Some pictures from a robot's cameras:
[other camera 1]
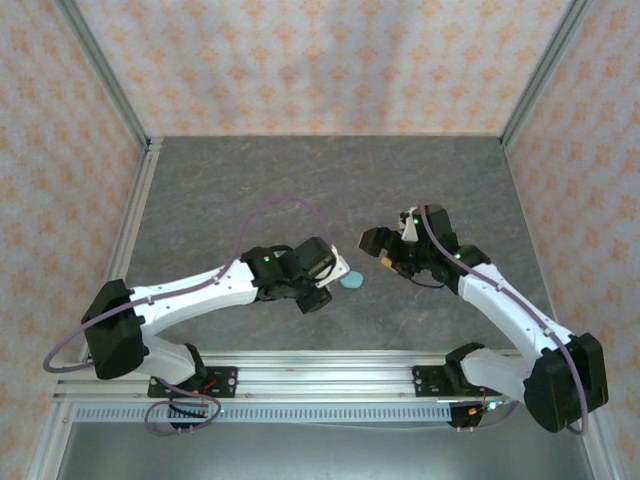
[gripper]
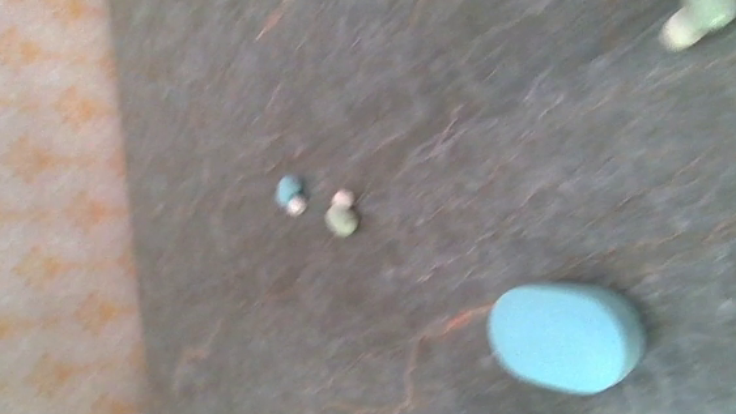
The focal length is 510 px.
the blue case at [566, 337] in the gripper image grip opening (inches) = 1.7
